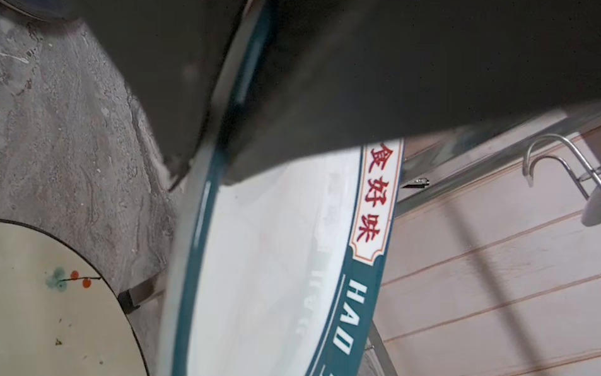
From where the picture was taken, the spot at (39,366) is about 212 millimetres away.
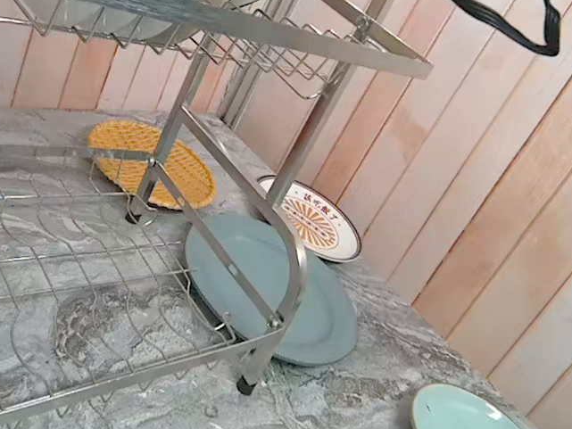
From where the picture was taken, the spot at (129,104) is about 928 millimetres away.
